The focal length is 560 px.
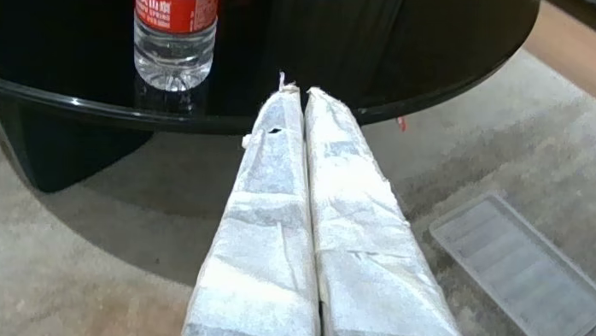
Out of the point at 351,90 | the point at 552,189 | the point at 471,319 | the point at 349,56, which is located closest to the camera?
the point at 351,90

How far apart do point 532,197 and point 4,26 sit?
0.955 meters

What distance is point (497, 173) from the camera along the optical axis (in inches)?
43.87

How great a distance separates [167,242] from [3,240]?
0.790 ft

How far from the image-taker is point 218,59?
19.16 inches

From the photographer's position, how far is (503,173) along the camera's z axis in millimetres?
1118

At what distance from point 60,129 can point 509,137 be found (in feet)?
2.934

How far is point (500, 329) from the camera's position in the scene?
0.878 metres

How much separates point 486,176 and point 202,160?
54.5cm

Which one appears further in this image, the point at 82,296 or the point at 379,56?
the point at 82,296

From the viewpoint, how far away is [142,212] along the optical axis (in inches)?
34.37

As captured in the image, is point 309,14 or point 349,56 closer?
point 349,56

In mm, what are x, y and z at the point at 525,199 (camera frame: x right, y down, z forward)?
(424, 58, 1084)

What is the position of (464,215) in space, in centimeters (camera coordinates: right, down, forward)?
(29.3, 8.2, 101.8)

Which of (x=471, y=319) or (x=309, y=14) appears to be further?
(x=471, y=319)

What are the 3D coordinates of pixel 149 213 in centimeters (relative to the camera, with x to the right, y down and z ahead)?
(-24.1, 7.3, 87.6)

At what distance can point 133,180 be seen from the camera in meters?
0.910

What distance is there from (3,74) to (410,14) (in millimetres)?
416

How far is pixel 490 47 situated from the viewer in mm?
591

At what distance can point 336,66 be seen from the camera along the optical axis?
51.7 centimetres

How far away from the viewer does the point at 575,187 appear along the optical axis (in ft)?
3.728

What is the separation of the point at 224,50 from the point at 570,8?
4.978ft

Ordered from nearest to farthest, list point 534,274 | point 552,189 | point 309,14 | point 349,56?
point 349,56, point 309,14, point 534,274, point 552,189
